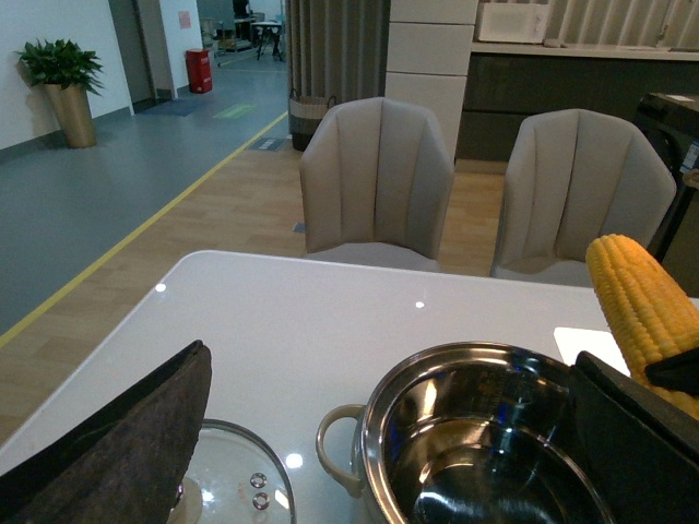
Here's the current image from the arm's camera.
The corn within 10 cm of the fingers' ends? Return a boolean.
false
